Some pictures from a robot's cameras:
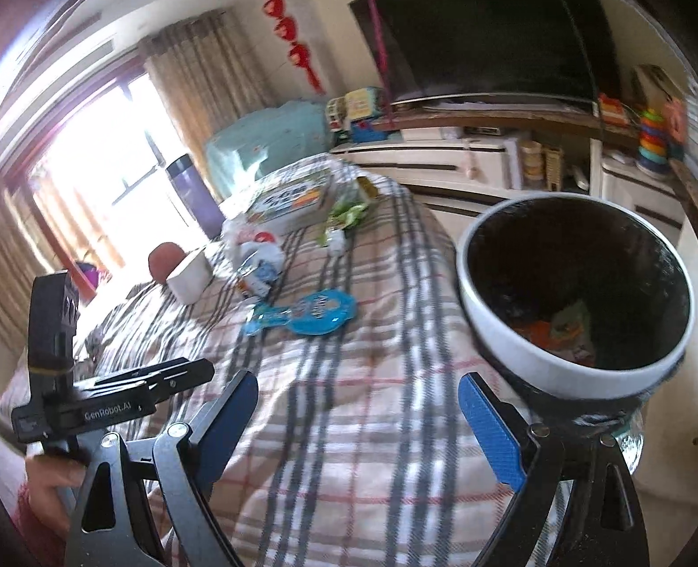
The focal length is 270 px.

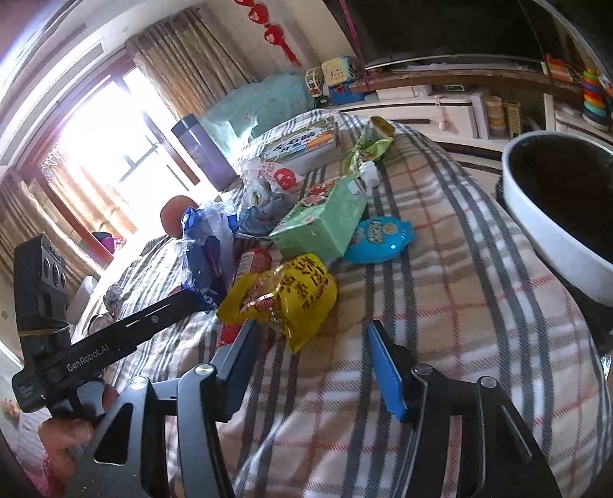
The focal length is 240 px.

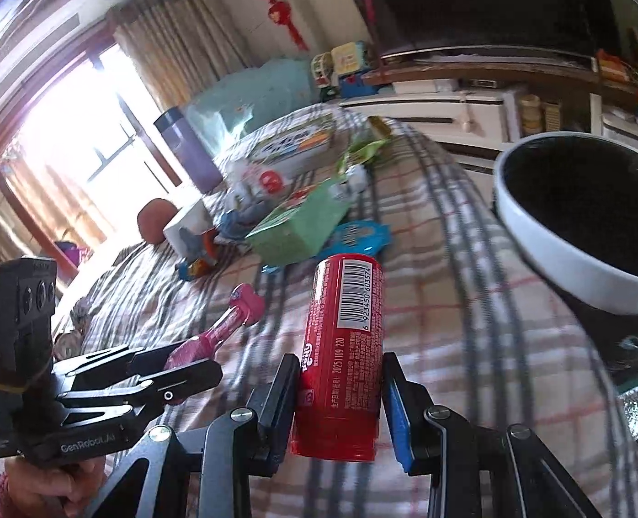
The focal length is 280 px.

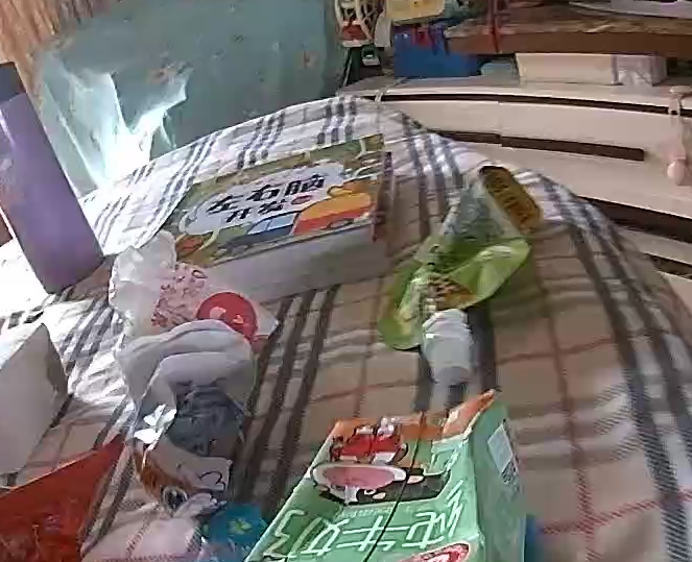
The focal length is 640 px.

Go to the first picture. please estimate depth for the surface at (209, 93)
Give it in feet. 5.8 feet
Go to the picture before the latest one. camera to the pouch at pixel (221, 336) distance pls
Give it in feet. 0.5 feet
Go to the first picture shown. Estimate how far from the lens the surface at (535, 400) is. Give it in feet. 0.4 feet
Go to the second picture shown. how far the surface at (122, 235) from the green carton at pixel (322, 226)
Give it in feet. 13.0 feet
